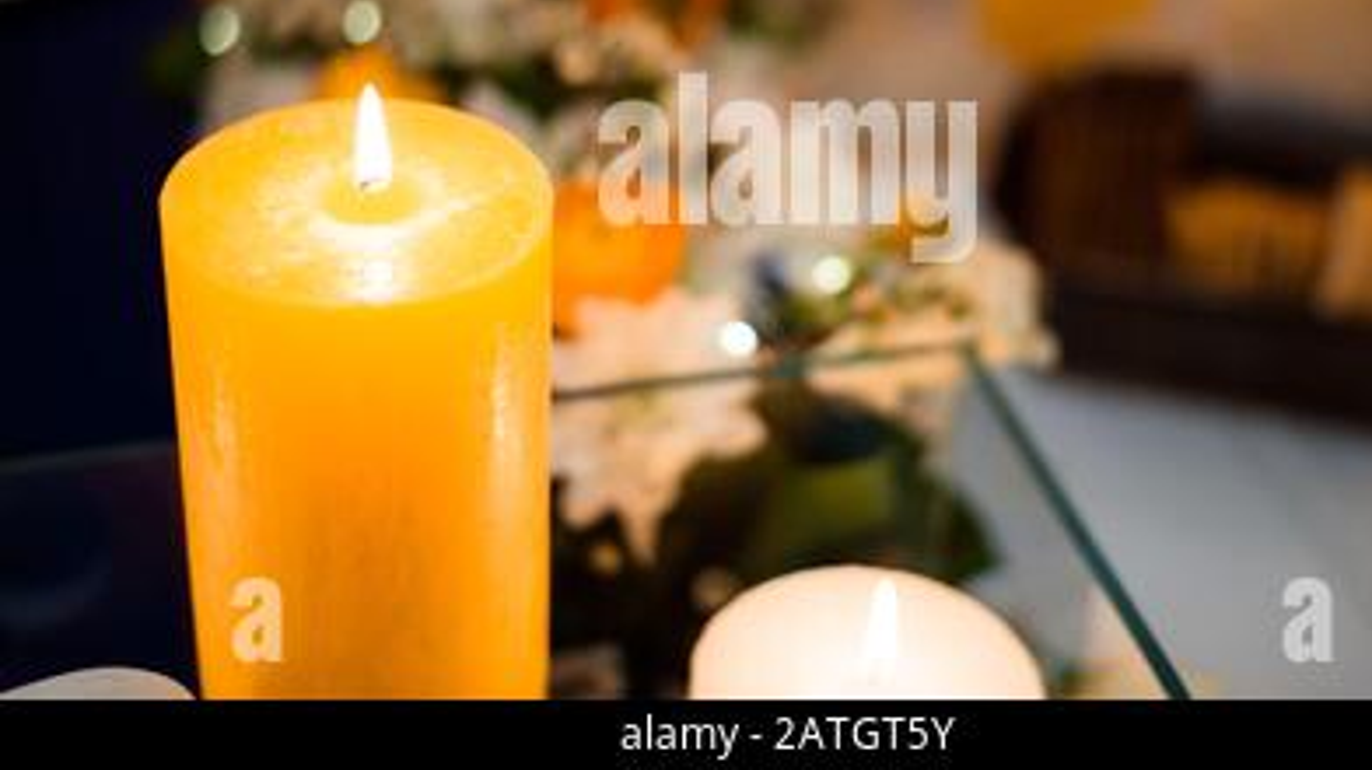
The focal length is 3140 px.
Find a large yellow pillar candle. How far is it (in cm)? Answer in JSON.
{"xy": [365, 400], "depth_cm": 61.7}
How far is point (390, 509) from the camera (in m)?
0.631
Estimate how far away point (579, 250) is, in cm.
81.4
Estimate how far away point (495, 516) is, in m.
0.643
